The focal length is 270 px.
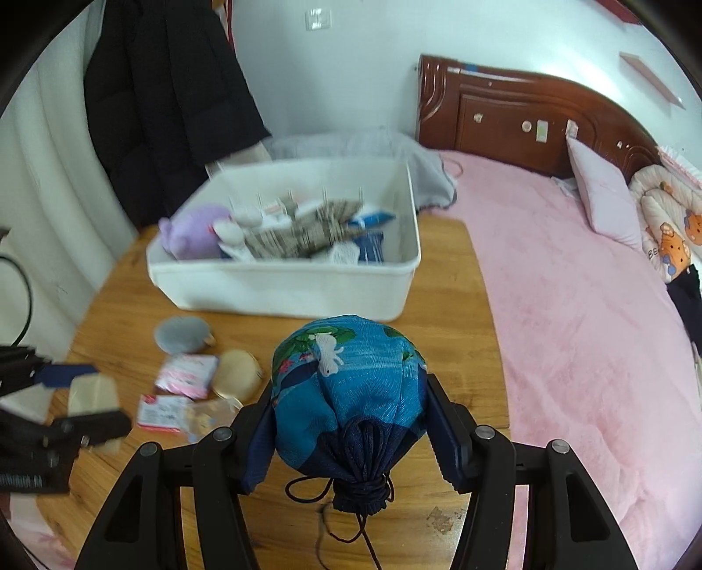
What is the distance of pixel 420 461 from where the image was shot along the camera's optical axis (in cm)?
19.8

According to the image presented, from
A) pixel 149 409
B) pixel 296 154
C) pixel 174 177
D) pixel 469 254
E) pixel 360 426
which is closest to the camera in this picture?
pixel 360 426

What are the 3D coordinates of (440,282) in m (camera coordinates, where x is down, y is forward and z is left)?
(-0.032, 0.316, -0.105)

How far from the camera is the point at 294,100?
78.8cm

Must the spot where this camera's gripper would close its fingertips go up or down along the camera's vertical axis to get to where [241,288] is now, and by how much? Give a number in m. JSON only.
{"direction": "up", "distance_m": 0.057}

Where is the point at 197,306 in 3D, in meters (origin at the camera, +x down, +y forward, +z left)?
(-0.003, 0.294, 0.189)

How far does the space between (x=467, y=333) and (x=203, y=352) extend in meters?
0.29

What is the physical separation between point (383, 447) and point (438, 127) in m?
0.97

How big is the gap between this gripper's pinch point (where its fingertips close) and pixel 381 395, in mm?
43

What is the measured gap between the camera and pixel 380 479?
0.276 feet

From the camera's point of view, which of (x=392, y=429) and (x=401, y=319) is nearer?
(x=392, y=429)

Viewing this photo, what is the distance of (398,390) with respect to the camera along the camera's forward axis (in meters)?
0.09

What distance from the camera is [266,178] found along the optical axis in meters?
0.39

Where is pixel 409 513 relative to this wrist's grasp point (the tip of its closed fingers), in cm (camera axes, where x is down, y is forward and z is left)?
(13.0, 4.4, -4.5)

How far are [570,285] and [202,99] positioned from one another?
35.90 inches

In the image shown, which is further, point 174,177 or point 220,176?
point 174,177

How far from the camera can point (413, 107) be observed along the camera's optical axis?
77.1cm

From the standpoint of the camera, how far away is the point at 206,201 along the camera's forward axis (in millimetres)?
360

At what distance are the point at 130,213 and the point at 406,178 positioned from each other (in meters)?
0.64

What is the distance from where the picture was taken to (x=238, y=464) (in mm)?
64

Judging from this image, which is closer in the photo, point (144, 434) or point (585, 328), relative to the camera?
point (144, 434)

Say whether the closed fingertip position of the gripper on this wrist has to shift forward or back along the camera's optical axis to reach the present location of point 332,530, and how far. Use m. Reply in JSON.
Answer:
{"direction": "forward", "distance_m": 0.039}

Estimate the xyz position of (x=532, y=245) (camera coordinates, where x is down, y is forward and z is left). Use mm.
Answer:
(-148, 517, -416)

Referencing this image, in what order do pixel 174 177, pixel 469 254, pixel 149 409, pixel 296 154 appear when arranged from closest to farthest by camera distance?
pixel 149 409, pixel 469 254, pixel 174 177, pixel 296 154

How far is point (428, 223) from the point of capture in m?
0.39

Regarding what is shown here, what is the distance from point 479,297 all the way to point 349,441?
10.67 inches

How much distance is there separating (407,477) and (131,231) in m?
0.76
